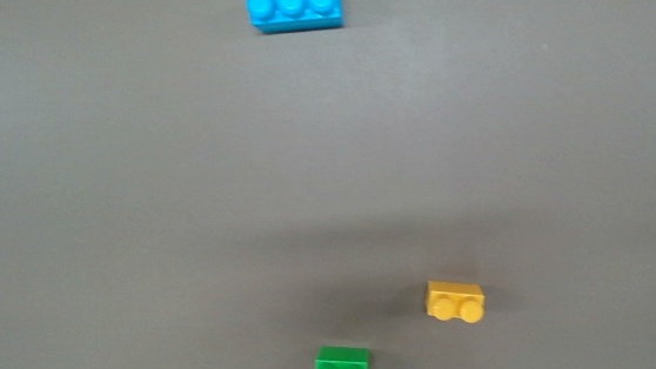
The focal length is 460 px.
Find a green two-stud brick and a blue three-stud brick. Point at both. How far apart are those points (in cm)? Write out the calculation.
Green two-stud brick: at (341, 366), depth ≈ 55.1 cm
Blue three-stud brick: at (288, 9), depth ≈ 45.0 cm
Offset across the image ≈ 38.8 cm
Depth offset = 55.1 − 45.0 = 10.1 cm
Total distance = √(offset across the image² + depth offset²) = √(38.8² + 10.1²) = 40.1 cm
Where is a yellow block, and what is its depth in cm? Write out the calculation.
Position in the image: (450, 301)
Edge pixels: (426, 300), (483, 304)
Size in the image = √((483 − 426)² + (304 − 300)²) = 57 px
Real size ≈ 6.6 cm
Distance from the camera = focal length × real size / size in the image = 460 × 6.6 / 57 = 53.3 cm
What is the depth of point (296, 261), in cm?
56.0
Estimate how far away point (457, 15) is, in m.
0.499
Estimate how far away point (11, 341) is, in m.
0.586
